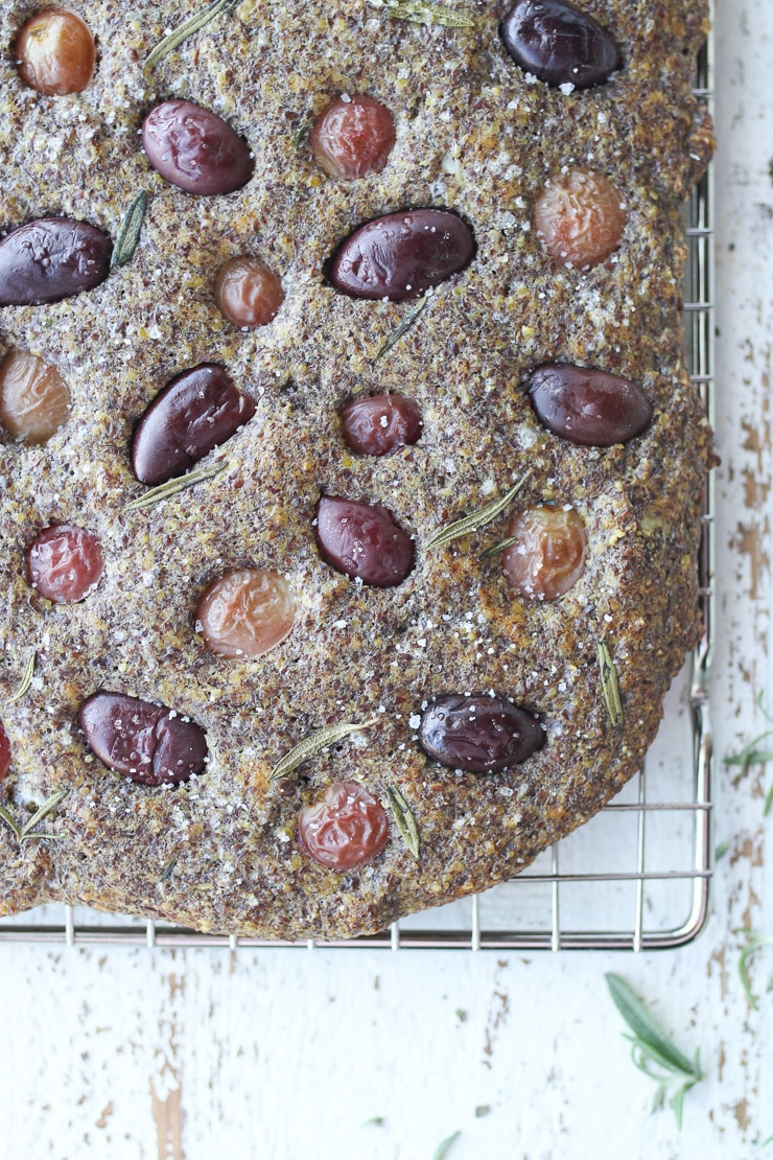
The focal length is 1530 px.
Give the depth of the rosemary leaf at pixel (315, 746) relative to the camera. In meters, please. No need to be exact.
That's 0.27 meters.

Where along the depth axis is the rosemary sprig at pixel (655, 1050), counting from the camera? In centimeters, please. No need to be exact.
Looks like 32 centimeters.

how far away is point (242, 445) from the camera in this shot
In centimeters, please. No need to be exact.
About 27 centimeters from the camera.

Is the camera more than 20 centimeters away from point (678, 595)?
yes

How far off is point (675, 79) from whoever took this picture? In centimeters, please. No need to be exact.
Its depth is about 28 centimeters.

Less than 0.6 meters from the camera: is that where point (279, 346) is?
yes

